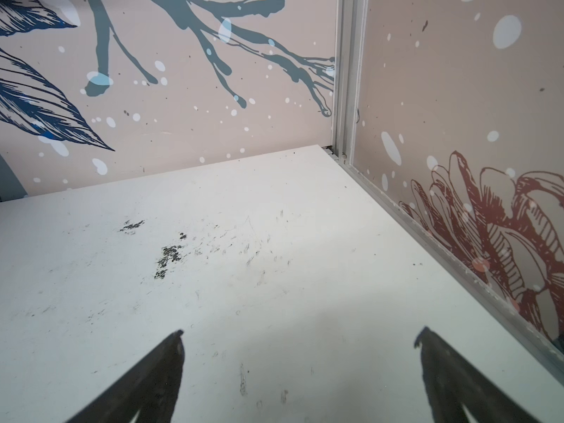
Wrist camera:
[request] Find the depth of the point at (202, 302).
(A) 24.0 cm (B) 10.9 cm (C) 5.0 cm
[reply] A
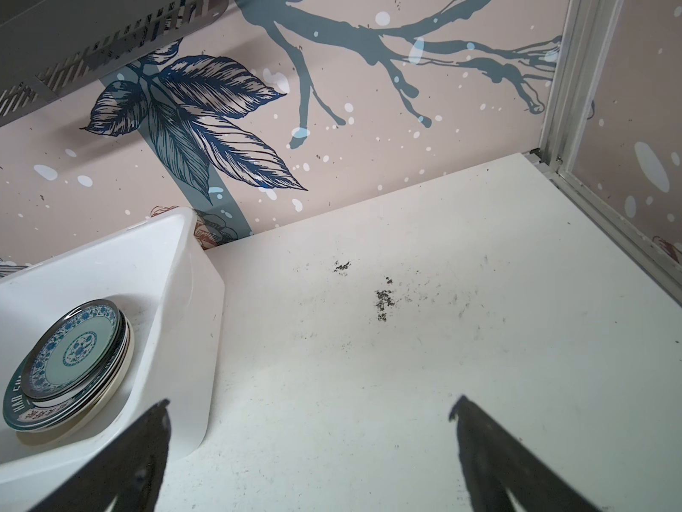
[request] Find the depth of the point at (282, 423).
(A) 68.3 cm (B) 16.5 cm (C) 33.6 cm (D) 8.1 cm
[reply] C
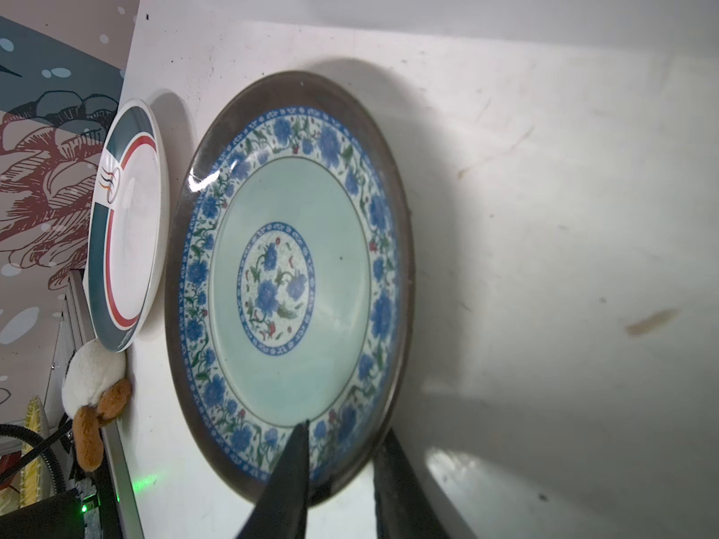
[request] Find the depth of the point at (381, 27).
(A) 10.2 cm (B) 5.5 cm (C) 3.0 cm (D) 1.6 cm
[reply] A
